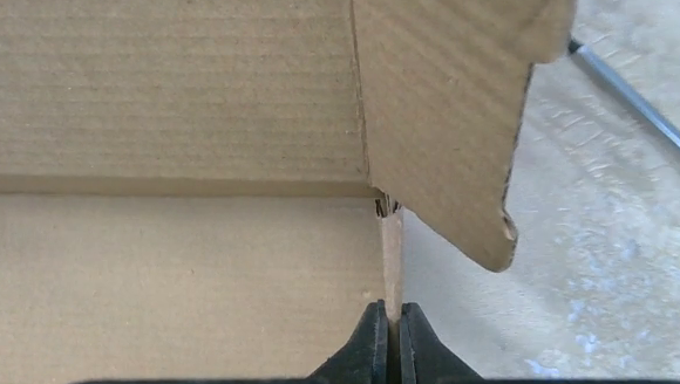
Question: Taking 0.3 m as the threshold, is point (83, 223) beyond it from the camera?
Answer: No

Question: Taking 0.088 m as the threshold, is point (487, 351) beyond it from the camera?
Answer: Yes

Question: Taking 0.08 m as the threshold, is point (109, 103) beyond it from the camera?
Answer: Yes

